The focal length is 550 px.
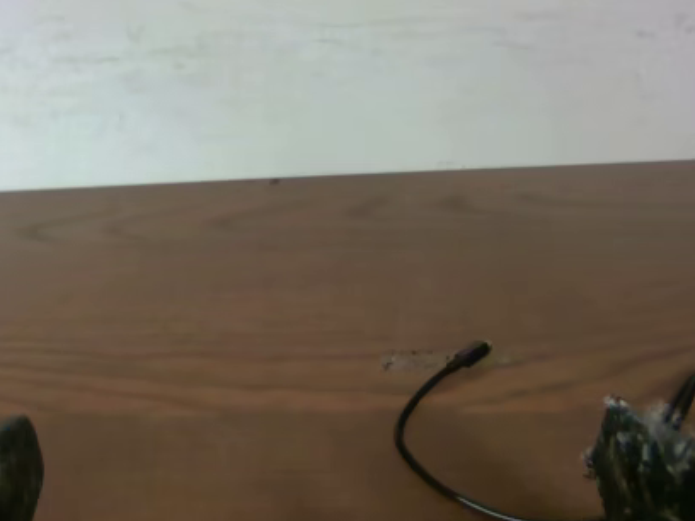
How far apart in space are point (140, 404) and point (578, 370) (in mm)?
266

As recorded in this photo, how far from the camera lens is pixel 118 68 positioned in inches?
21.40

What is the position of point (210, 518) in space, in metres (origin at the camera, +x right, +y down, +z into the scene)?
(-0.067, 0.126, 0.262)

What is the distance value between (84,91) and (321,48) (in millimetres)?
249

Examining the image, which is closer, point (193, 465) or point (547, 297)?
point (193, 465)

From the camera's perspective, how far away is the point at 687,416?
310 mm

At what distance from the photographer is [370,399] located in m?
0.33

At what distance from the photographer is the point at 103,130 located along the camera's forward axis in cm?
57.6

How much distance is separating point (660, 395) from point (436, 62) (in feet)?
1.17

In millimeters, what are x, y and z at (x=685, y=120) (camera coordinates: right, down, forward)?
(333, -139, 572)

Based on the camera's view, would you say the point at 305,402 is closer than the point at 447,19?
Yes

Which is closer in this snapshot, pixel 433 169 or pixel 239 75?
pixel 239 75

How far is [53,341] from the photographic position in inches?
14.94

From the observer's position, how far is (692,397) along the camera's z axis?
319mm

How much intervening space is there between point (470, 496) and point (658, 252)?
283 mm

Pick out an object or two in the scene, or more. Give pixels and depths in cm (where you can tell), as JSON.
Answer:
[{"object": "black cable", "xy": [426, 475]}, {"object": "white wall", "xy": [275, 70], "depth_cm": 54.6}]

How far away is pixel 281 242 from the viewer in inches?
19.15

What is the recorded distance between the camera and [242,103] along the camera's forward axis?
561 millimetres
